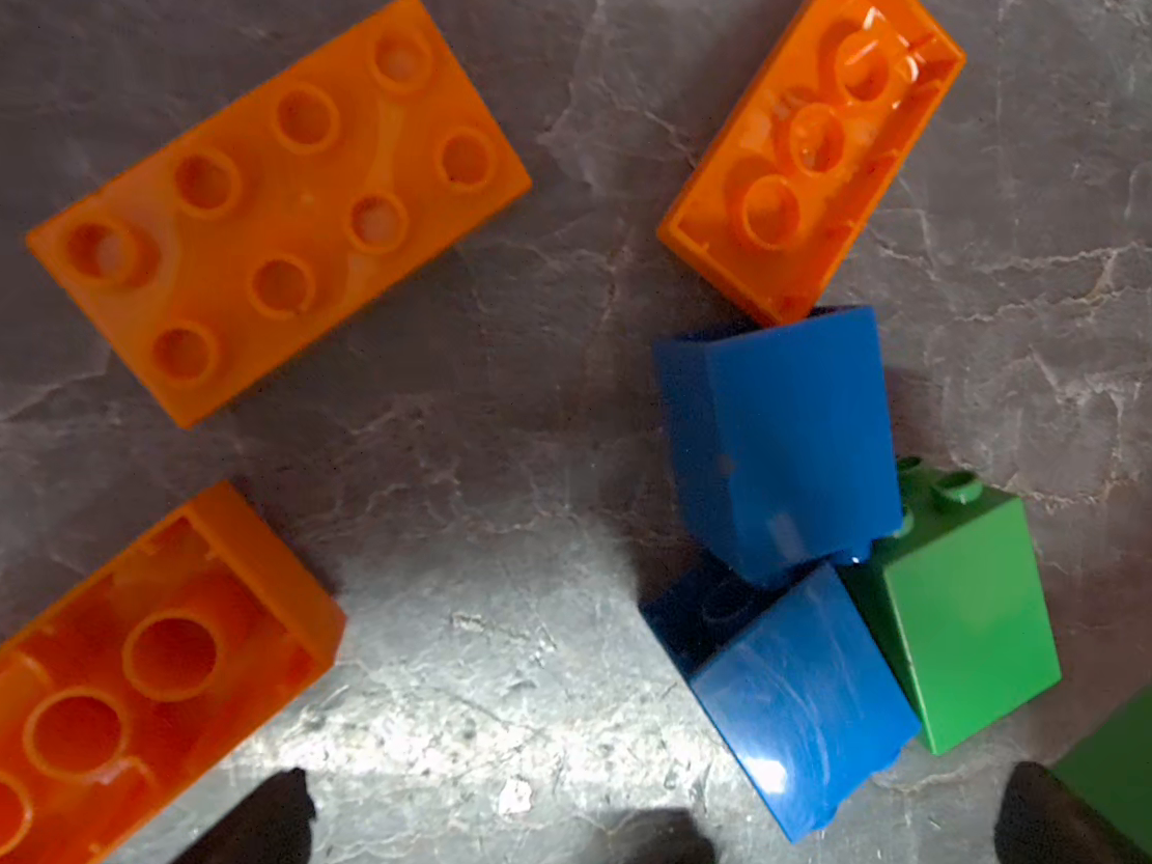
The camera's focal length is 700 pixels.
1. When adding a border on one side to centre the green brick at pixel (949, 587), which side gets the border, right or left?
A) left
B) right
B
2. Suppose I rotate this shot 90° counterclockwise to make it portrait. Will the orange brick at pixel (300, 202) sit lower or higher in the frame than the blue brick at pixel (777, 410)?
A) higher
B) lower
B
3. If you tore the picture into two strips with a vertical tear separating the blue brick at pixel (777, 410) from the orange brick at pixel (300, 202), which strip would the orange brick at pixel (300, 202) be on, the left or right strip?
A) left
B) right
A
4. Suppose a half-photo thumbnail must exclude the green brick at pixel (949, 587). Which half, left or right, should it show?
A) right
B) left
B
